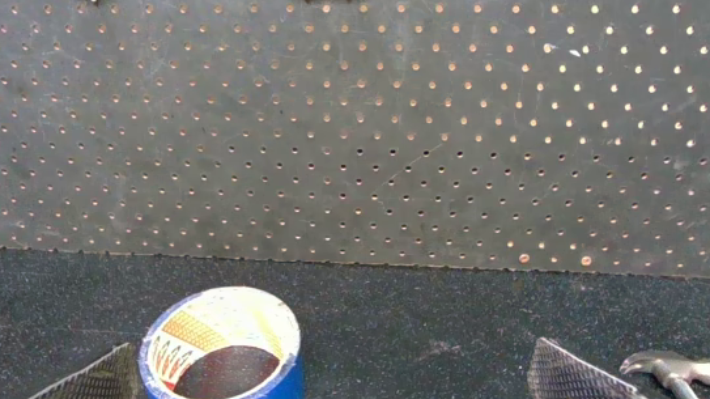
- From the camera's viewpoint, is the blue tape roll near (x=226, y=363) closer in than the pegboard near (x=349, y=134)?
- yes
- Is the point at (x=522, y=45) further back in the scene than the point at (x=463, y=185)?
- no
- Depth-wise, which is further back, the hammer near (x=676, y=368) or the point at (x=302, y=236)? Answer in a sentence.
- That would be the point at (x=302, y=236).
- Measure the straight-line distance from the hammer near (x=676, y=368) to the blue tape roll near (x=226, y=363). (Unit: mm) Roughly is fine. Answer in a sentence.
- It comes to 287 mm.
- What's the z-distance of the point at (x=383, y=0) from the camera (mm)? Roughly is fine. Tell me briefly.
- Close to 289 mm.
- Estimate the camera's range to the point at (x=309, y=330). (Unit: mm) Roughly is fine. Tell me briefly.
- 309 mm.
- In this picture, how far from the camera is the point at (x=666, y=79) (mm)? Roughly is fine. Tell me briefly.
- 302 mm.
